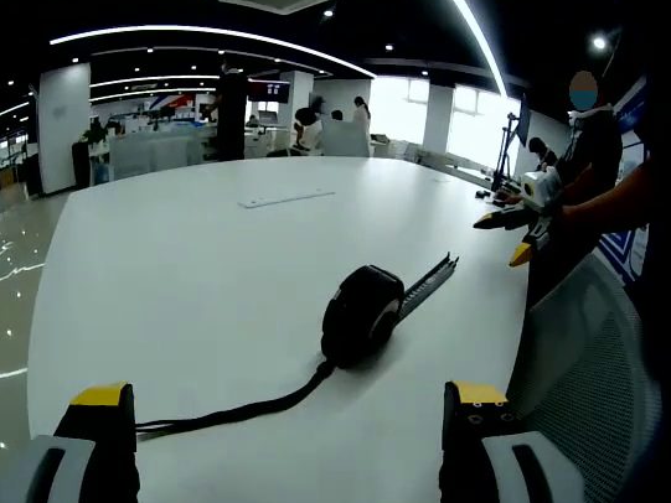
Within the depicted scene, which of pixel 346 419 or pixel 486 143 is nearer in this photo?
pixel 346 419

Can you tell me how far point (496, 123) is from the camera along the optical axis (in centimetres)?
428.0

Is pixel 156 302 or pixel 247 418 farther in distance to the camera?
pixel 156 302

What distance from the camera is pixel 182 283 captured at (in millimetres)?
293

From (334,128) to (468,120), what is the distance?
4.567 metres

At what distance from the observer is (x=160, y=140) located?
1.005m

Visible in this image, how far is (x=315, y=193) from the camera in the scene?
68.4 centimetres

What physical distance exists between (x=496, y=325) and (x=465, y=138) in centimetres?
582.9

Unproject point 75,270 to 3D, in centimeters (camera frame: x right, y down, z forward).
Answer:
(-40.3, 2.7, 25.7)

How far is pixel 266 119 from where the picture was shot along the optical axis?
16.318ft

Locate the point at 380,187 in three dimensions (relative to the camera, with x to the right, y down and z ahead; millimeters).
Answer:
(151, -211, 846)

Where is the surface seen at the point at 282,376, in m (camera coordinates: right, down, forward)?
(-0.045, 0.110, 0.209)

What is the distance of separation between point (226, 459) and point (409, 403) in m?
0.159

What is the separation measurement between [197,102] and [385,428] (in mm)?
6883

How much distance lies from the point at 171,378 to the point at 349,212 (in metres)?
0.490

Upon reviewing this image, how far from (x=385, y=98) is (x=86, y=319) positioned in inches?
274.87

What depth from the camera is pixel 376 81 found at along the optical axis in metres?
5.683

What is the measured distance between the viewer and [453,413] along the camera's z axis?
8.0cm

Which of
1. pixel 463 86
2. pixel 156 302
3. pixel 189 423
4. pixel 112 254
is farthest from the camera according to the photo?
pixel 463 86

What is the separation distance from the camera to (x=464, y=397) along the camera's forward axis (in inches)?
3.43

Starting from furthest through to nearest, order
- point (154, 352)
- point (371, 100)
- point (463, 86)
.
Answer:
point (371, 100) → point (463, 86) → point (154, 352)

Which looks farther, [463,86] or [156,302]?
[463,86]

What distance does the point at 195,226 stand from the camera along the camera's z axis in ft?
1.435
